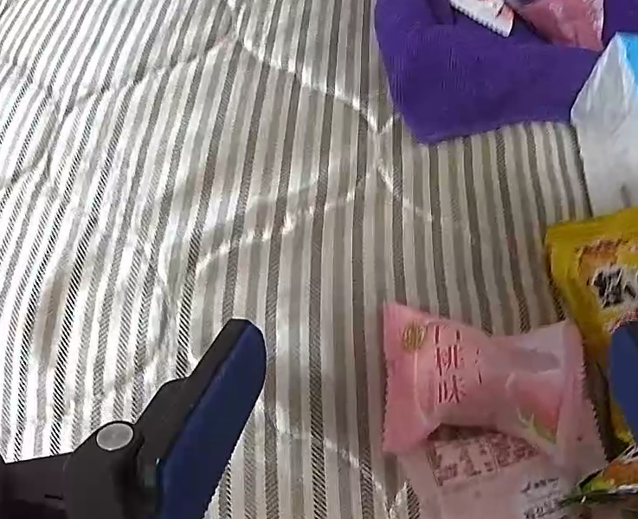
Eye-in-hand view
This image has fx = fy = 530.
How far does the yellow packet lie from the point of view of this shot?
Answer: About 16.0 centimetres
Find the striped bed and give the pixel.
Answer: x=142, y=148
From this vantage point, how far off is the point at x=549, y=476?
Answer: About 15.3 centimetres
